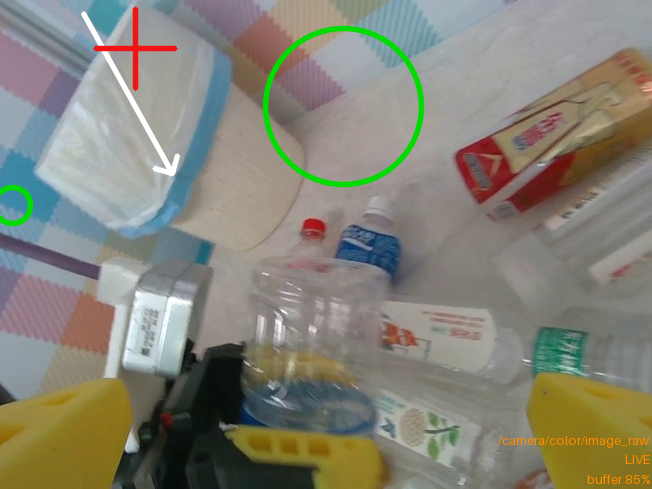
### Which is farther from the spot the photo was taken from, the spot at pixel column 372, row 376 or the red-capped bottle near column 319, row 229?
red-capped bottle near column 319, row 229

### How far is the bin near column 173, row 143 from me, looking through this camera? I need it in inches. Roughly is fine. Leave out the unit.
19

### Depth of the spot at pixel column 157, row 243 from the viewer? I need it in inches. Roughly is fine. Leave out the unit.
30

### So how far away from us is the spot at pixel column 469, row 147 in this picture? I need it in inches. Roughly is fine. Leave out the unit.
13

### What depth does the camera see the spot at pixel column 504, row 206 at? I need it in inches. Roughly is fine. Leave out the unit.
13

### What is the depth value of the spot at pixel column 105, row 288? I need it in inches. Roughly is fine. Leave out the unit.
7

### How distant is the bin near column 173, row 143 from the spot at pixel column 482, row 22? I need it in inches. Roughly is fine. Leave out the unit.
16

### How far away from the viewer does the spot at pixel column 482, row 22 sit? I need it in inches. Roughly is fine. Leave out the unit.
19

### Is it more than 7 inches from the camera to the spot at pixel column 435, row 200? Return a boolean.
True

